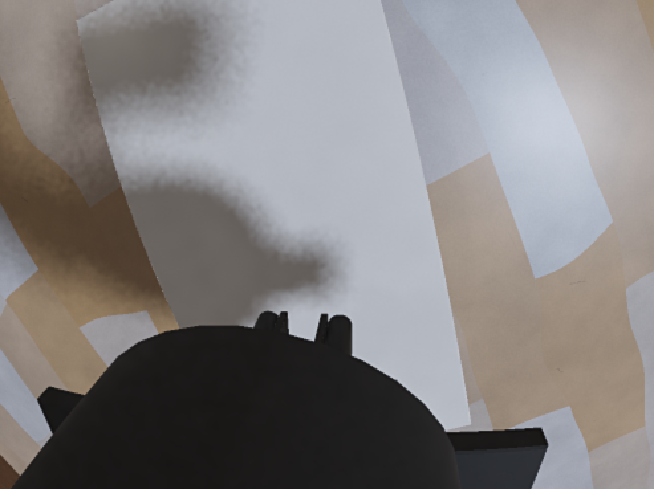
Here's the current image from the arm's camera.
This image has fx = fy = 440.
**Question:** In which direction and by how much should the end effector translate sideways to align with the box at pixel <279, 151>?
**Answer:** Left by 1.3 centimetres.

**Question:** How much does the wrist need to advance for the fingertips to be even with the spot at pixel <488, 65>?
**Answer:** 6.8 centimetres.

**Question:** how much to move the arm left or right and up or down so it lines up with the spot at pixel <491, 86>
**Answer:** Right by 6.6 centimetres / up by 7.2 centimetres.

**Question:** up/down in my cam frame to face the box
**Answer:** Up.

